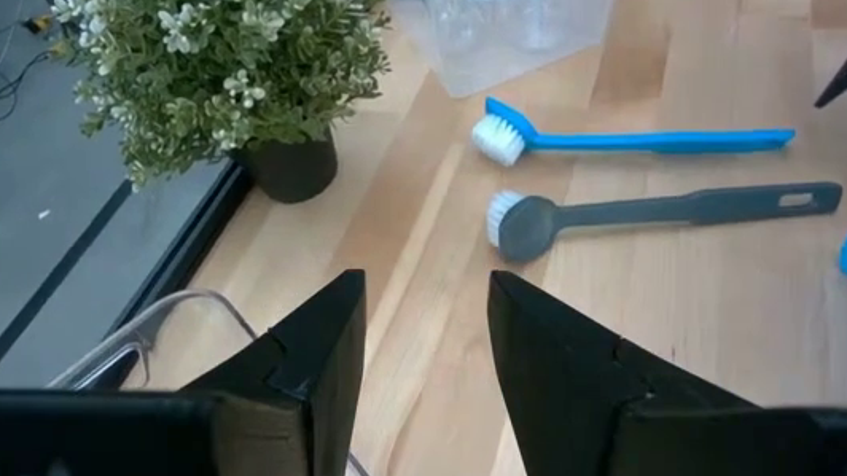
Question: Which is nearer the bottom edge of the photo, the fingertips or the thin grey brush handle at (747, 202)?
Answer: the fingertips

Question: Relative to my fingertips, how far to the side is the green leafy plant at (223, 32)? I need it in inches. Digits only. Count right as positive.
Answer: -3.5

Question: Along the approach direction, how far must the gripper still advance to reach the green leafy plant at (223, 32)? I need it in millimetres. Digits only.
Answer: 179

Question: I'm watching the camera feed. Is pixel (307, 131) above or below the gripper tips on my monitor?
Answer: above

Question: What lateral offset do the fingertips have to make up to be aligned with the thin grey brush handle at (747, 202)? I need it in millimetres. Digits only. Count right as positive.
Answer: +204

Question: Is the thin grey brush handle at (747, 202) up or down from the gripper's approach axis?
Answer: down

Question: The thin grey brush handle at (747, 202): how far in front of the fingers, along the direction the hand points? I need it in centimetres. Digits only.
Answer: 18.2

